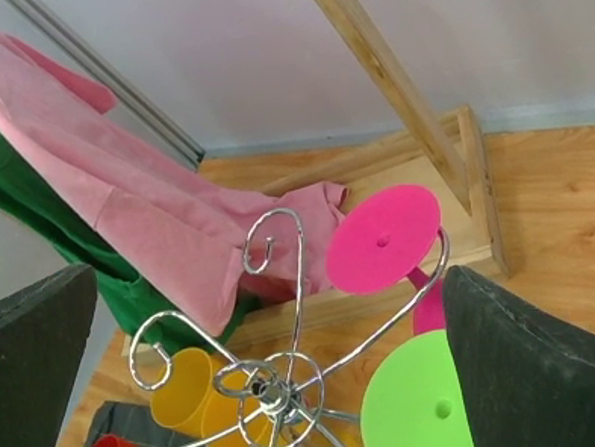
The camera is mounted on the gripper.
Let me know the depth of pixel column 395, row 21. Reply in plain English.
The camera sees pixel column 395, row 21 at a depth of 0.715m.

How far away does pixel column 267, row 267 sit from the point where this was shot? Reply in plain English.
Pixel column 267, row 267 has a depth from the camera of 0.713m.

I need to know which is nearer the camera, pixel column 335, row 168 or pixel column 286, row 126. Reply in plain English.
For pixel column 335, row 168 versus pixel column 286, row 126, closer to the camera is pixel column 335, row 168.

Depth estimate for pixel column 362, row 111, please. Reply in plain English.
Looking through the camera, pixel column 362, row 111 is about 0.896m away.

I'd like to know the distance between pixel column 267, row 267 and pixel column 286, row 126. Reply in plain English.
A straight line from pixel column 267, row 267 to pixel column 286, row 126 would be 0.374m long.

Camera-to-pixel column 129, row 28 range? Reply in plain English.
From the viewpoint of this photo, pixel column 129, row 28 is 0.931m away.

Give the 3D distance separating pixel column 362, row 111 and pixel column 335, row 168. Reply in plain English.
Pixel column 362, row 111 and pixel column 335, row 168 are 0.110m apart.

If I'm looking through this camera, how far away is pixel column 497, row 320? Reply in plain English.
From the viewpoint of this photo, pixel column 497, row 320 is 0.113m away.

